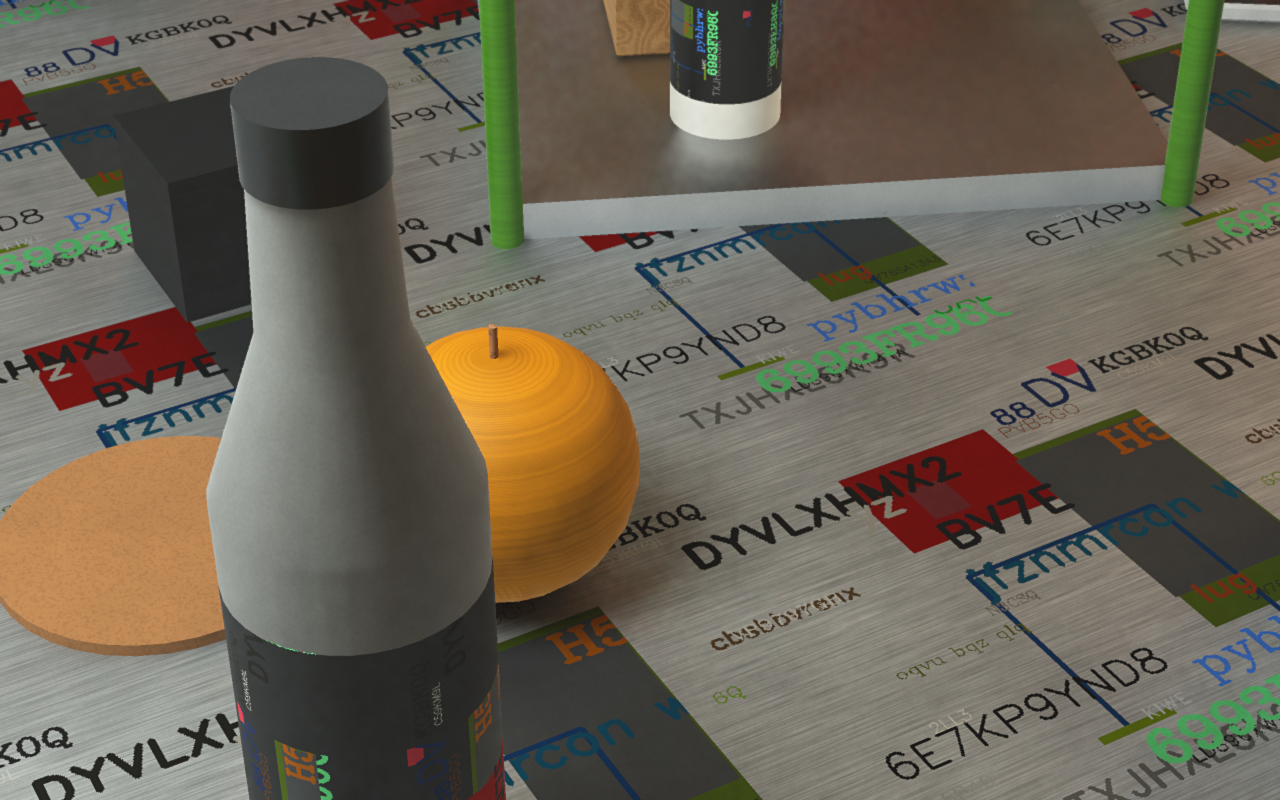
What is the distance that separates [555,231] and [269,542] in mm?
385

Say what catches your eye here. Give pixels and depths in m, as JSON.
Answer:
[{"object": "bottle", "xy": [347, 478], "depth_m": 0.455}]

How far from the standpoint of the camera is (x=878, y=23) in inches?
37.23

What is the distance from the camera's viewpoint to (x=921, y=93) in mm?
894

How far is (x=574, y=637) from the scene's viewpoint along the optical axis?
25.65 inches

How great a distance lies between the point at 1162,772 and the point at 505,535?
0.19m

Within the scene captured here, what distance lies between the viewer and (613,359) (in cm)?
76.8

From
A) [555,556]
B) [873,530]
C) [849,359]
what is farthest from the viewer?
[849,359]

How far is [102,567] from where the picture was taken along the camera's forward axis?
672mm

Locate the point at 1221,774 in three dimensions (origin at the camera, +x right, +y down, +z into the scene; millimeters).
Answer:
(156, 100, 605)

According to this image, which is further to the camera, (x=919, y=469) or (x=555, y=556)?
(x=919, y=469)

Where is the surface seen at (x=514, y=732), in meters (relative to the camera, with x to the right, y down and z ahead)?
(-0.034, 0.091, 0.619)

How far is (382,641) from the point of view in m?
0.47

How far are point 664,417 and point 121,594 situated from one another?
185mm

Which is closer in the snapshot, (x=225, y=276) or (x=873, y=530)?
(x=873, y=530)

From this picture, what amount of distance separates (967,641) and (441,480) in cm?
23.3

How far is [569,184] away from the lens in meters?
0.84

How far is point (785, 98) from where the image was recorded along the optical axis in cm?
89.1
